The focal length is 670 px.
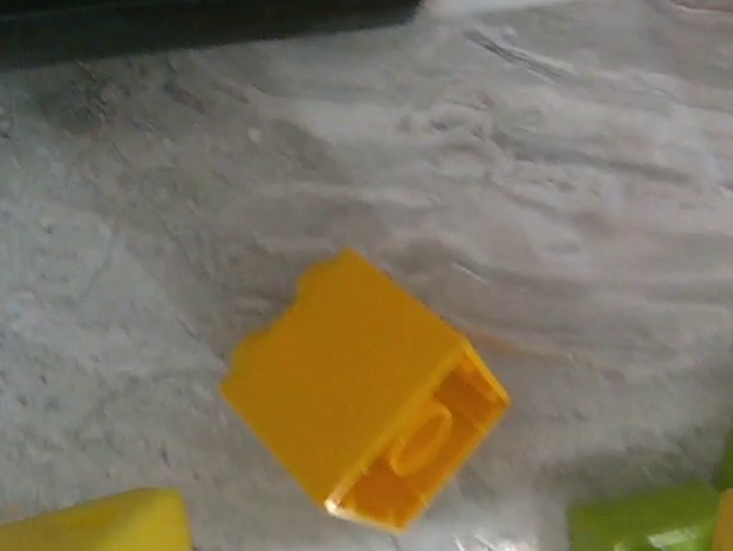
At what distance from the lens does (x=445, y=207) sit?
0.419ft

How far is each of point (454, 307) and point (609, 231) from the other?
0.036m

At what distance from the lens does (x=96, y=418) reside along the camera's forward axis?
12.0cm

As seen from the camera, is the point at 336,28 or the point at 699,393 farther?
the point at 699,393

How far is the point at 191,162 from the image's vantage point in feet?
0.399

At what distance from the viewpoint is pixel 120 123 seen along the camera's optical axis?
0.393 feet

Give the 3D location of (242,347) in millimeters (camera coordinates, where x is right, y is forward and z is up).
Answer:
(-21, 117, -12)

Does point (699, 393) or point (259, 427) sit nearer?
point (259, 427)

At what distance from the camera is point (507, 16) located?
5.06 inches

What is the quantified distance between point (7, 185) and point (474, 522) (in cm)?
10.3

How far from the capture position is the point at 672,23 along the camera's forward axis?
0.437ft

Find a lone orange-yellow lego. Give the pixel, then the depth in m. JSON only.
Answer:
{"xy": [365, 411], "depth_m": 0.097}

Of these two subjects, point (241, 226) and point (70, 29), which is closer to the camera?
point (70, 29)

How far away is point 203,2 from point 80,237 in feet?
0.164

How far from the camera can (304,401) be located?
0.103m

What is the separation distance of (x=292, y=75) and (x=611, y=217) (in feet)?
0.224

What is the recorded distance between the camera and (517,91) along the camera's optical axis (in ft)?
0.424

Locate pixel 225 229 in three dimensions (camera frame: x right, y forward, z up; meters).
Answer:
(-0.025, 0.122, 0.008)
